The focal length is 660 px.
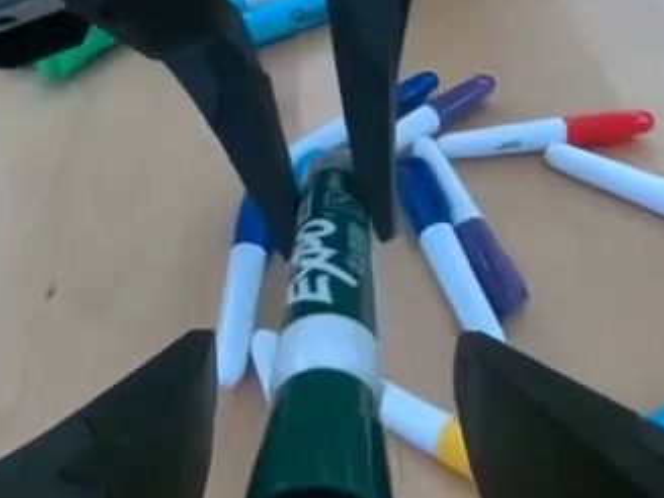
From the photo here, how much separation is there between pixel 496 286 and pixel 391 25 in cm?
10.3

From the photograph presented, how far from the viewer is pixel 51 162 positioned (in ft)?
0.864

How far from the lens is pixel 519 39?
1.084 feet

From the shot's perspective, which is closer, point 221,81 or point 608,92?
point 221,81

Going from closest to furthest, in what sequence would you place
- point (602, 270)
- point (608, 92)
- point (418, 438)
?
point (418, 438)
point (602, 270)
point (608, 92)

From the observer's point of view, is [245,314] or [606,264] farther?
[606,264]

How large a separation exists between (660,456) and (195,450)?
5.8 cm

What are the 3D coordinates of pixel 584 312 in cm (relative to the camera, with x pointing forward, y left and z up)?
(22.2, -8.1, -2.1)

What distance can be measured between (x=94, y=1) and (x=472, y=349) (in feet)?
0.355

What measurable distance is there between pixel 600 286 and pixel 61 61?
246 mm

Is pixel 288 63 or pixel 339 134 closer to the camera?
pixel 339 134

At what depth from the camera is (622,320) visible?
0.722ft

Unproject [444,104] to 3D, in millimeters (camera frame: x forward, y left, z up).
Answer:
(281, -46, 60)

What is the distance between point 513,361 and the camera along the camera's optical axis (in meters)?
0.095

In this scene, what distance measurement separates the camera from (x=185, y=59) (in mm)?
147

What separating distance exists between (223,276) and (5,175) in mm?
107

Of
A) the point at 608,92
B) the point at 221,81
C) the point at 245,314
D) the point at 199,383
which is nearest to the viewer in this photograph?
the point at 199,383

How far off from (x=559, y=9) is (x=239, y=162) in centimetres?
26.5

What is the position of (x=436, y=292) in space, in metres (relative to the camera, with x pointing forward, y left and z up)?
(0.225, -0.034, -0.015)

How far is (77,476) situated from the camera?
61 mm

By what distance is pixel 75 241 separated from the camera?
0.235m

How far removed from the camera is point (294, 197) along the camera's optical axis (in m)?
0.154

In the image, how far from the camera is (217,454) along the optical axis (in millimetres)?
183
